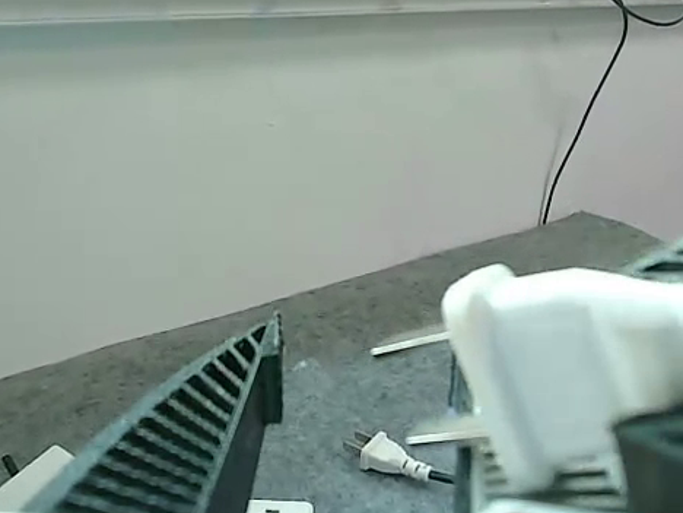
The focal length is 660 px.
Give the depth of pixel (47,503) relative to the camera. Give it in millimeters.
85mm.
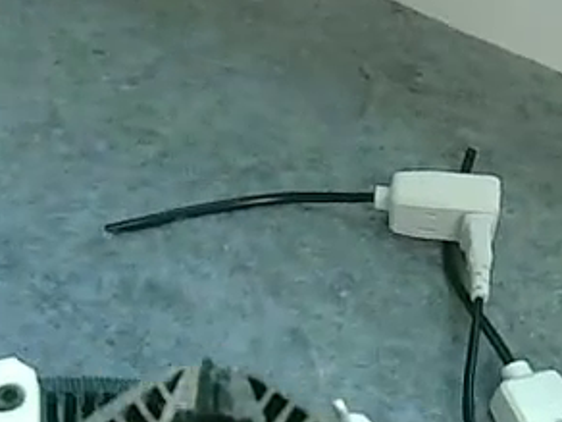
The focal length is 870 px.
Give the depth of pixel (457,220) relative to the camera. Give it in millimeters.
391mm.
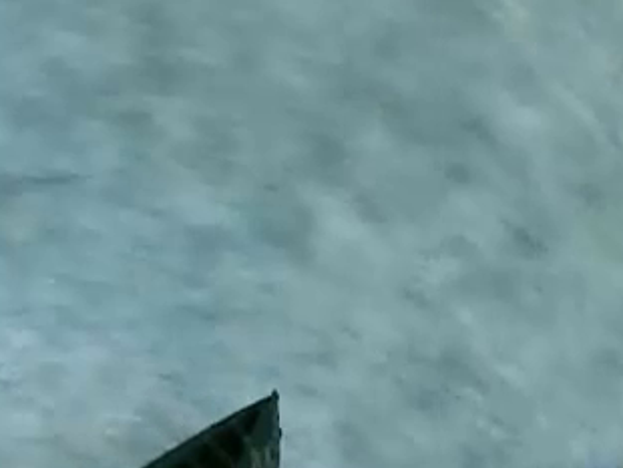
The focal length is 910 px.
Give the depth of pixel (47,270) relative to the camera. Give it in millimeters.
128mm.
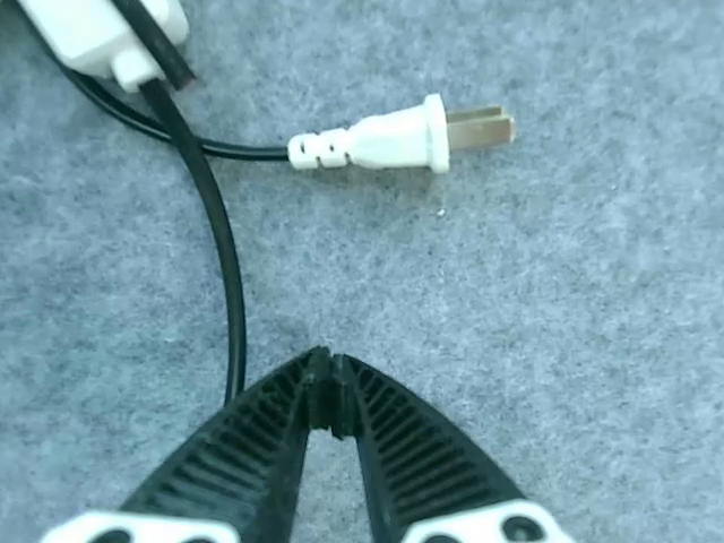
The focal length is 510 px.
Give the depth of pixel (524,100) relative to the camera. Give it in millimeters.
140mm.
